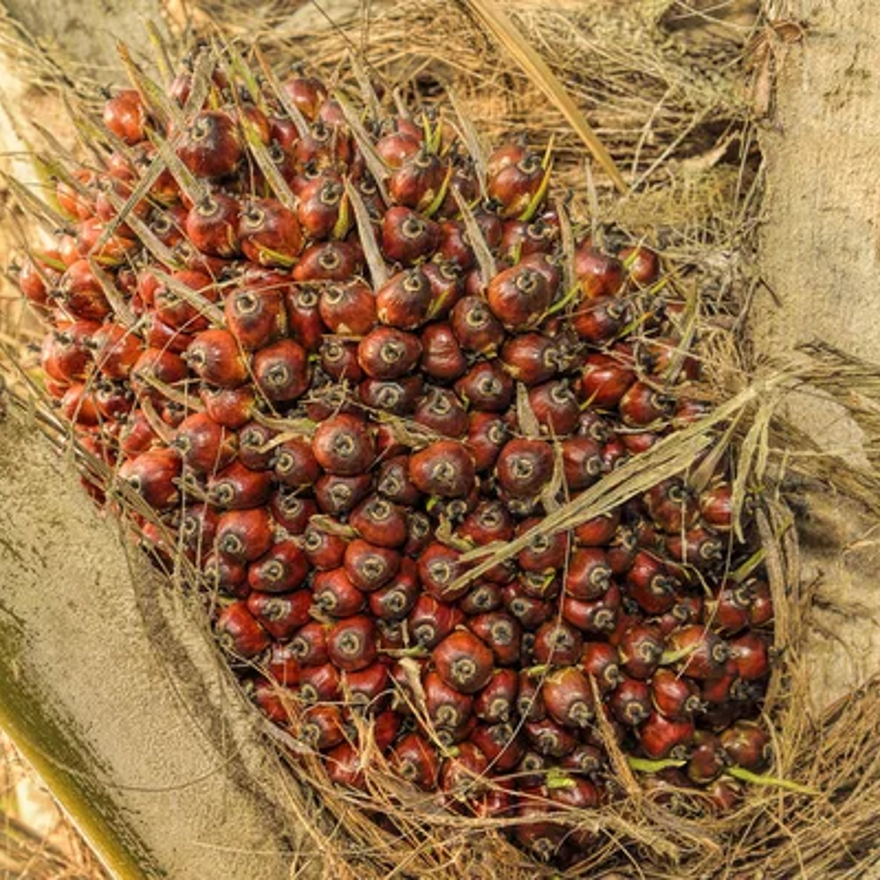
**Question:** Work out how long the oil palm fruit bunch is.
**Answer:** 450 millimetres

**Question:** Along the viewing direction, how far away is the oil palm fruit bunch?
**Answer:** 773 millimetres

